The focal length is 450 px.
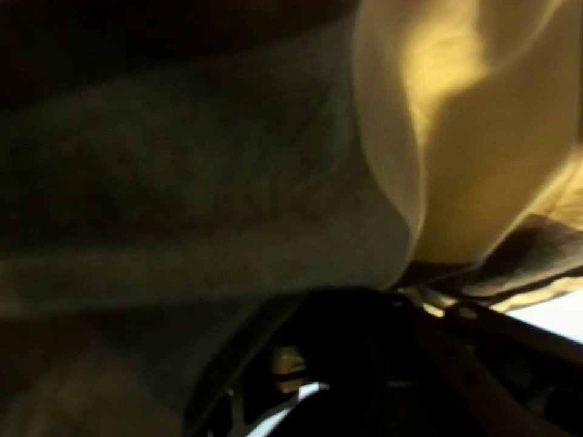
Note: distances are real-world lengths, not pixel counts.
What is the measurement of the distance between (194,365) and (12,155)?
5.2cm

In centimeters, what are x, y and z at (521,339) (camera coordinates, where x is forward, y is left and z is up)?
(11.0, -5.5, -2.9)

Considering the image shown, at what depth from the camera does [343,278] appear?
4.19 inches

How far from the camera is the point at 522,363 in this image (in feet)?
0.36

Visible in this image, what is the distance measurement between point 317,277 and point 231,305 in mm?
21

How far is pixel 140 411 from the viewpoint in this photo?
8.3 centimetres

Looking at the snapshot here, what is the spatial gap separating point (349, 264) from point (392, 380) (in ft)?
0.09

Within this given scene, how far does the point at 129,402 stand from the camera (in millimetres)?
84

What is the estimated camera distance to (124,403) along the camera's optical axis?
8.4 cm

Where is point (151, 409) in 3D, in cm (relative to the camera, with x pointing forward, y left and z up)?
(8.4, 2.7, -3.7)

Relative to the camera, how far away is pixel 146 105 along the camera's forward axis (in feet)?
0.26

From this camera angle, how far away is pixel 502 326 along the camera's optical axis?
0.12m

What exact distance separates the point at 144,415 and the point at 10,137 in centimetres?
5.5

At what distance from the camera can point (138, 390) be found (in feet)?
0.27
